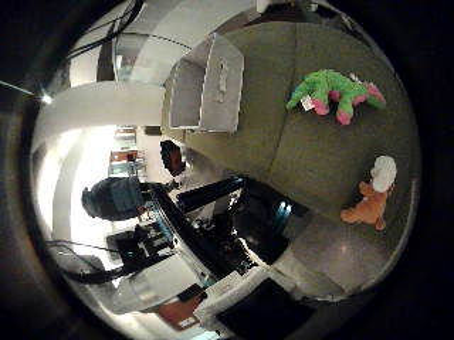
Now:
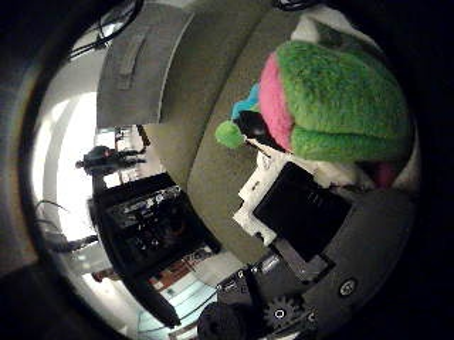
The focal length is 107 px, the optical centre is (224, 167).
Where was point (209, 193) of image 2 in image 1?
[295, 160]
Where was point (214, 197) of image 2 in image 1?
[300, 160]
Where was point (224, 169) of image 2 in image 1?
[304, 139]
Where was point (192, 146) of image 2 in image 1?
[276, 136]
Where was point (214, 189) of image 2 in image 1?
[300, 154]
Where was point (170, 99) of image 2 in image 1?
[247, 114]
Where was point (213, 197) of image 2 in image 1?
[299, 161]
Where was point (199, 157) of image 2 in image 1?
[284, 141]
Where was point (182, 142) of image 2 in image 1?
[266, 137]
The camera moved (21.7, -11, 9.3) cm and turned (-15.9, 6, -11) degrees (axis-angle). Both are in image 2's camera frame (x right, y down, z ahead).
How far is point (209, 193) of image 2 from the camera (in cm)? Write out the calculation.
Same point in image 1: (295, 160)
Lens distortion: too large to triangulate
Estimated depth ≈ 19.6 cm
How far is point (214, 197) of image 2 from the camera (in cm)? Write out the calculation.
Same point in image 1: (300, 160)
Lens distortion: too large to triangulate
Estimated depth ≈ 18.7 cm
